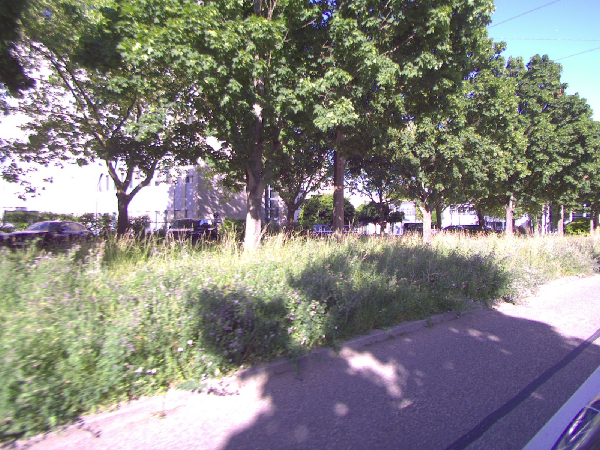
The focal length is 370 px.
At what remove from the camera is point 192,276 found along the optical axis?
18.6 ft

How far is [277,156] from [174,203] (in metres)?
26.0

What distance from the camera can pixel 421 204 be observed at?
20684mm

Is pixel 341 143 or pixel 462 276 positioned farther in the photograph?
pixel 341 143

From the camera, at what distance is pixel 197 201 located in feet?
114

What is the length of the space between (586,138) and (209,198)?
30.2 m

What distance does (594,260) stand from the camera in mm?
11431

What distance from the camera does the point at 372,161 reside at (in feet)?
64.6

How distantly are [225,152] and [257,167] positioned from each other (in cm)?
129

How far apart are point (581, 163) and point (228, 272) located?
29557mm

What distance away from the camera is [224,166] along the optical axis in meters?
12.2

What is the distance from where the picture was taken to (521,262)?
890 centimetres

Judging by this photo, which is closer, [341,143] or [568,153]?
[341,143]

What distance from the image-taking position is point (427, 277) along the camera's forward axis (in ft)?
20.2

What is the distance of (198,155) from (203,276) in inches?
303

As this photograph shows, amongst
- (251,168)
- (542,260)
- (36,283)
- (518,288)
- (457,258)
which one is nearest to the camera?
(36,283)

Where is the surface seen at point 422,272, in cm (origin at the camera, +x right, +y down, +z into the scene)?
(205, 77, 626)

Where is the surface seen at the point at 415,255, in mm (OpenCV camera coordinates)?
(2595, 655, 8415)

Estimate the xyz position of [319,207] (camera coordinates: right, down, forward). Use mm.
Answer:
(2358, -1995, 45335)

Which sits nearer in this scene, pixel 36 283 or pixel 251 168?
pixel 36 283

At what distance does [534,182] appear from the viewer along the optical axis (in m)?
31.6

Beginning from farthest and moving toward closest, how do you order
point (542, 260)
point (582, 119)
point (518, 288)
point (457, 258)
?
point (582, 119) → point (542, 260) → point (457, 258) → point (518, 288)

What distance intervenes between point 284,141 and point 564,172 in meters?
25.0
